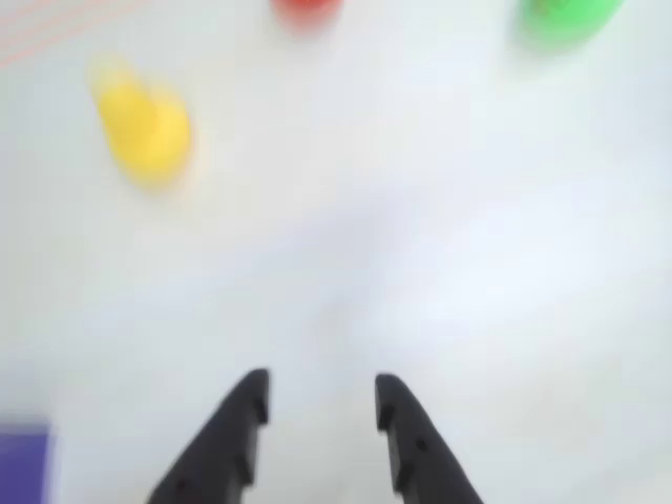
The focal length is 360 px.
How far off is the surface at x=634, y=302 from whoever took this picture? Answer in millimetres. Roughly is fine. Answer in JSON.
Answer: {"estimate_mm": 198}
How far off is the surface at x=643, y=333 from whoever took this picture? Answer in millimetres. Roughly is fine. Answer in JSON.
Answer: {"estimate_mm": 193}
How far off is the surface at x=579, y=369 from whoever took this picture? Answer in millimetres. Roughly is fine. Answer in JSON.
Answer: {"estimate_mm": 191}
